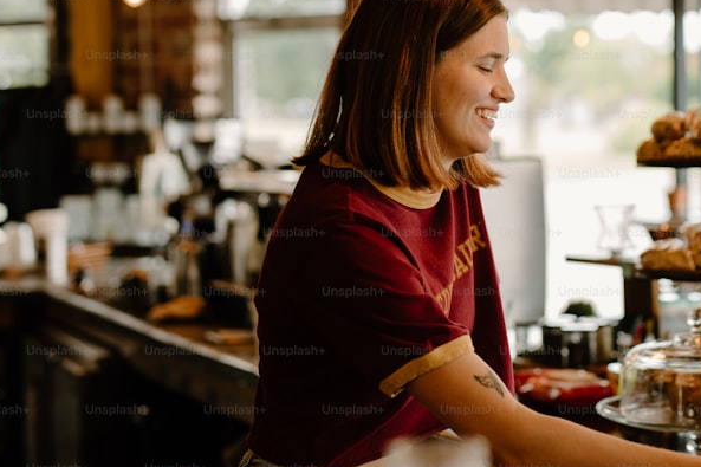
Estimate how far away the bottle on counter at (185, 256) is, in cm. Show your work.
Endpoints: (185, 225), (185, 295)
Actual span: about 25.2 cm
Span in pixels = 295 - 225 = 70 px
Focal length: about 1160 px
Distance from the camera = focal length * actual span / span in pixels = 1160 * 25.2 / 70 = 417.6 cm
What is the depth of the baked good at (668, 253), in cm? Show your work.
Endpoints: (640, 255), (693, 256)
Actual span: about 11.3 cm
Span in pixels = sqrt((693 - 640)^2 + (256 - 255)^2) = 53 px
Distance from the camera = focal length * actual span / span in pixels = 1160 * 11.3 / 53 = 247.3 cm
